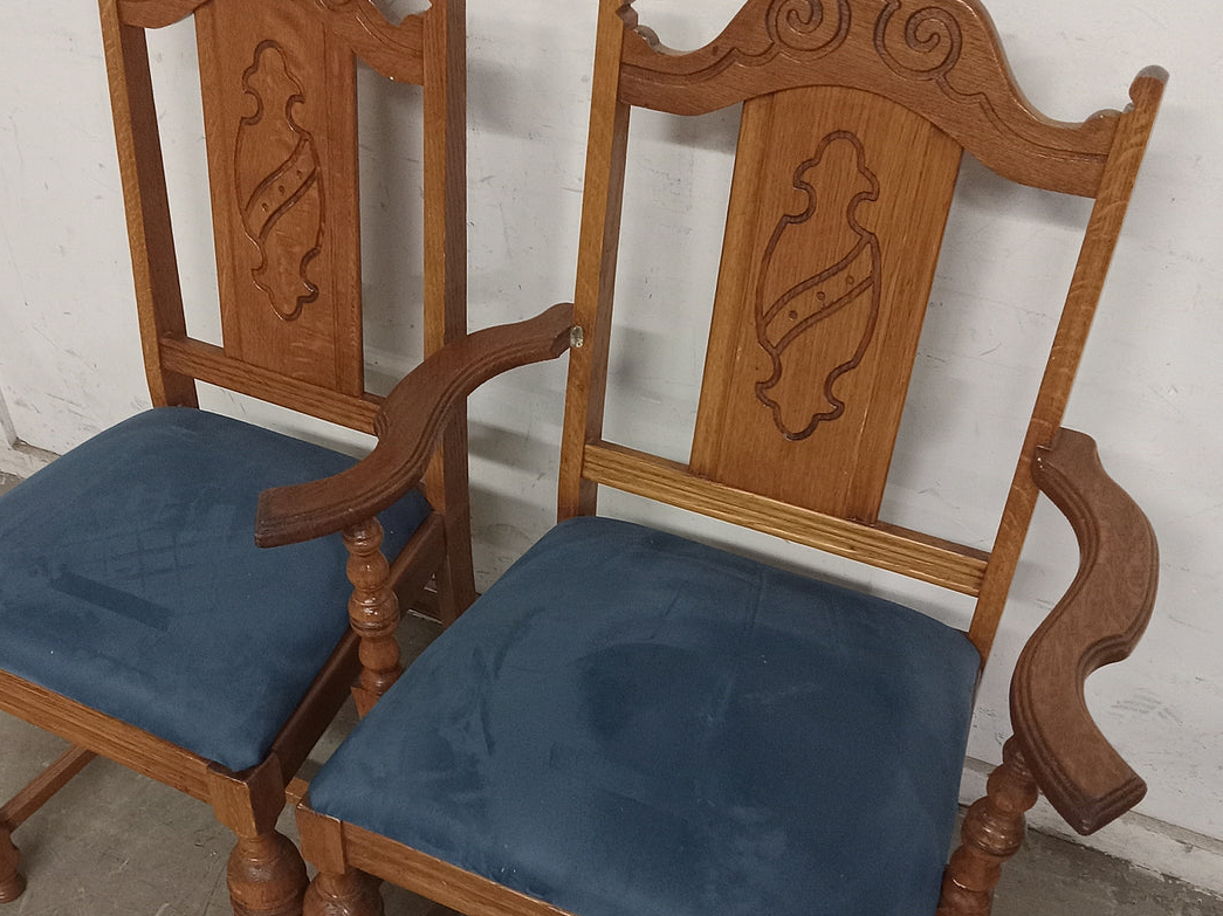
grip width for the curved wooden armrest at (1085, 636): 0.08 m.
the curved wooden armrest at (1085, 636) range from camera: 1.19 m.
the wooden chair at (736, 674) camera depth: 1.42 m.
